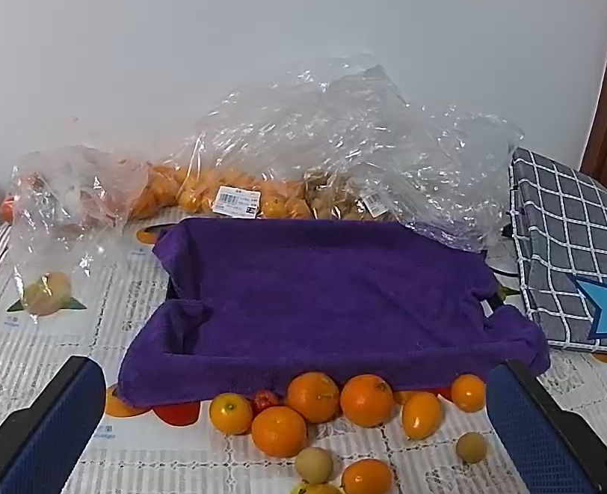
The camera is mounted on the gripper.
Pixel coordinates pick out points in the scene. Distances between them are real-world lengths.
Query: What's the length of the vector from the spot at pixel 34,233 to the spot at pixel 380,477?
Result: Approximately 41.4 cm
Query: distance camera the spot at pixel 143,385
Result: Approximately 34.8 cm
Query: Distance of the spot at pixel 143,385 relative to the spot at pixel 48,194?
Result: Approximately 26.6 cm
Query: What distance is the spot at pixel 380,477 from the camera at?
Result: Approximately 29.2 cm
Query: I'd like the distance from the camera to the spot at pixel 172,157.
Result: Approximately 60.0 cm
Query: i need the depth for the spot at pixel 300,387
Result: Approximately 34.5 cm
